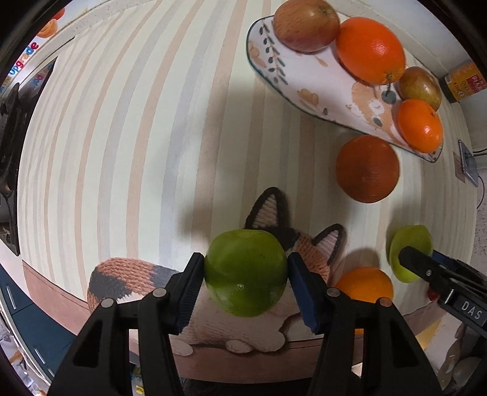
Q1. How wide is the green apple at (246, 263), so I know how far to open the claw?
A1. 47mm

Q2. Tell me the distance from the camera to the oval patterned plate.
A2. 138mm

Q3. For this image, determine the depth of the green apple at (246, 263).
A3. 92mm

